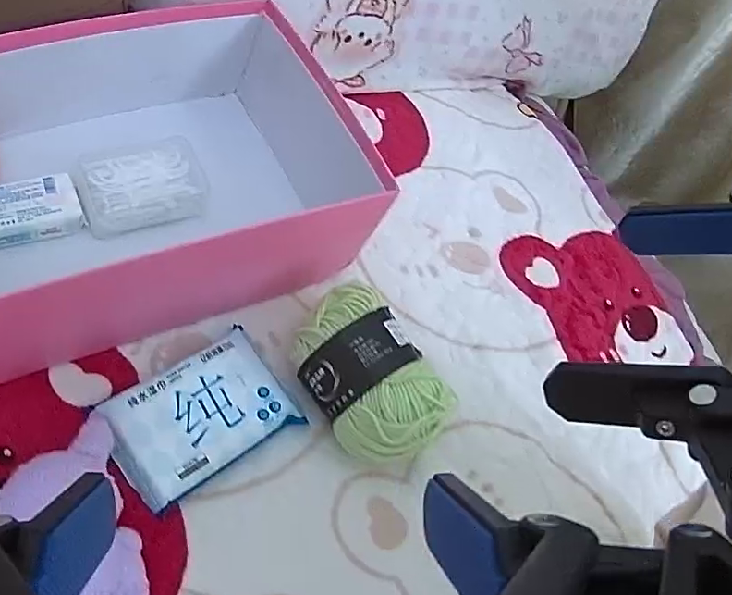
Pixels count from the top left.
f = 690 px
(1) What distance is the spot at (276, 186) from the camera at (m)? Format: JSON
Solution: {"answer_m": 0.561}
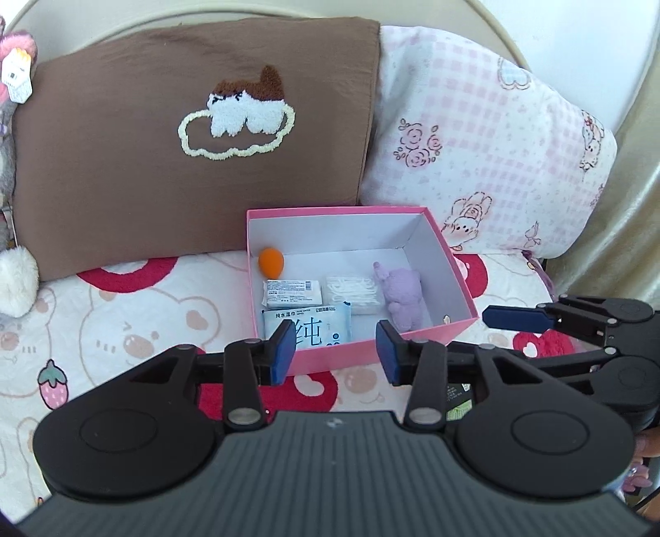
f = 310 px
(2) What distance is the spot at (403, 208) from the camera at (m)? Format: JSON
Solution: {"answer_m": 0.478}
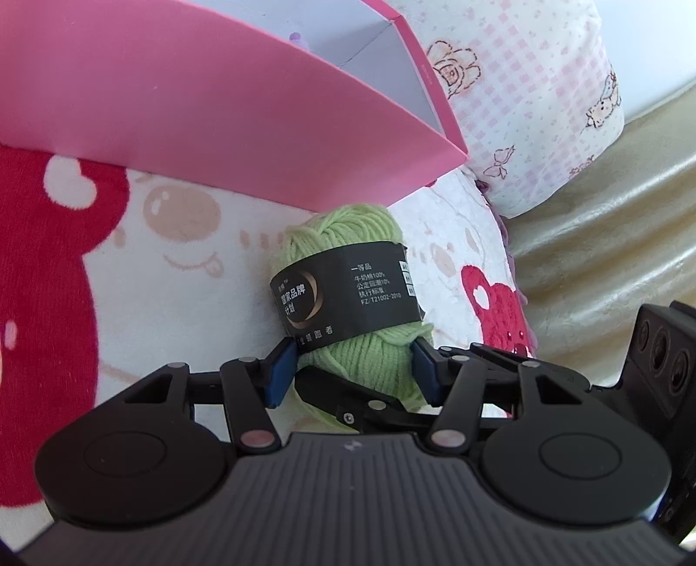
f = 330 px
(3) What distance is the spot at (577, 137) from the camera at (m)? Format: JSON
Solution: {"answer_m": 0.458}
